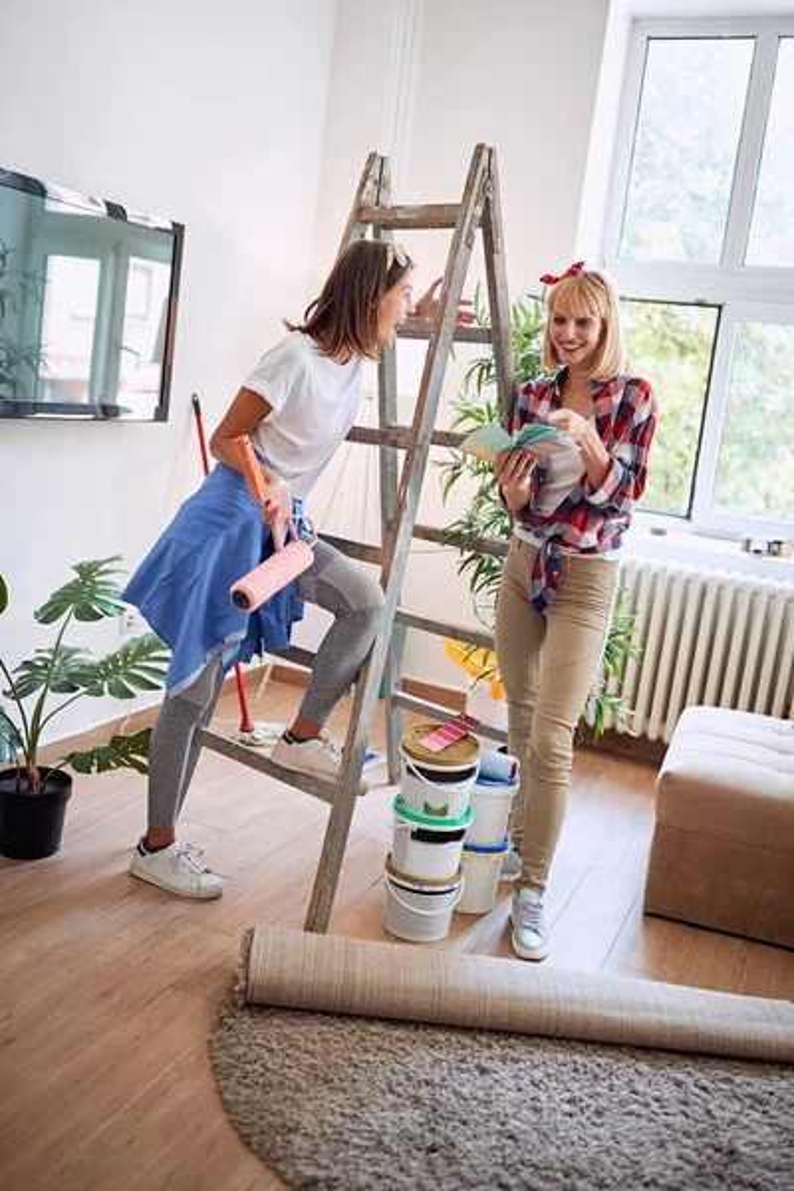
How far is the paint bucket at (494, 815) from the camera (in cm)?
281.1
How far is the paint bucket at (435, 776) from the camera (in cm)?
260.0
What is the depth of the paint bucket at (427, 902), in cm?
263.7
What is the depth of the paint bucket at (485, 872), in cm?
283.6
